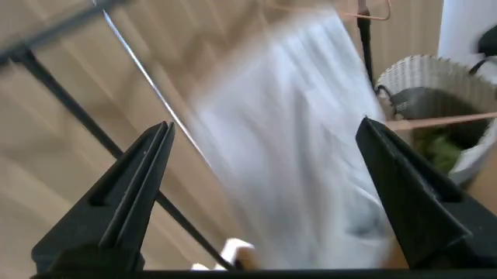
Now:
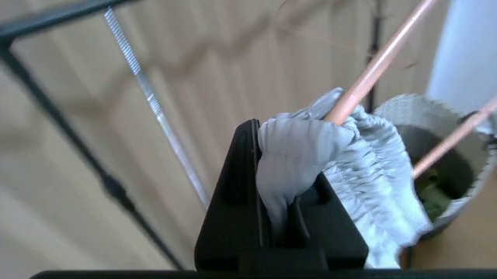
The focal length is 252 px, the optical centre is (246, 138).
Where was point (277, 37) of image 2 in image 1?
[268, 19]
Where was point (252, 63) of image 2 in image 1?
[248, 47]
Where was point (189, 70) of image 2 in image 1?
[189, 62]
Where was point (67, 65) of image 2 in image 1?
[84, 73]
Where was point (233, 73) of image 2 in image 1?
[231, 59]
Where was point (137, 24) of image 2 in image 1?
[137, 27]
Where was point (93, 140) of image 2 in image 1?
[115, 138]
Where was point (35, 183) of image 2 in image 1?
[73, 180]
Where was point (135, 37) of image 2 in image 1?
[137, 39]
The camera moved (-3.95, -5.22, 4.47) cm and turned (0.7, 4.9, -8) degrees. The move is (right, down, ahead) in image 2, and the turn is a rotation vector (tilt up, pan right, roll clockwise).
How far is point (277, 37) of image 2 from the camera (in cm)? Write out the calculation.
Same point in image 1: (268, 19)
Lens distortion: small
With the camera's turn undone = (268, 19) rotated by (-0.7, -4.9, 8) degrees = (262, 26)
Parallax in x = 262 - 277 = -15 px
Pixels from centre = 262 - 246 = 16 px
Depth = (focal length * move right - pixels from centre * move ahead) / parallax = (252 * (-3.95) - 16 * 4.47) / (-15) = (-995.4 - 71.52) / (-15) = -1066.92 / (-15) = 71.1 cm
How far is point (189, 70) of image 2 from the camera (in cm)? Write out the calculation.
Same point in image 1: (189, 62)
Lens distortion: small
With the camera's turn undone = (189, 62) rotated by (-0.7, -4.9, 8) degrees = (177, 55)
Parallax in y = 55 - 70 = -15 px
Pixels from centre = 55 - 138 = -83 px
Depth = (focal length * move down - pixels from centre * move ahead) / parallax = (252 * (-5.22) - (-83) * 4.47) / (-15) = (-1315.44 - (-371.01)) / (-15) = -944.43 / (-15) = 63.0 cm
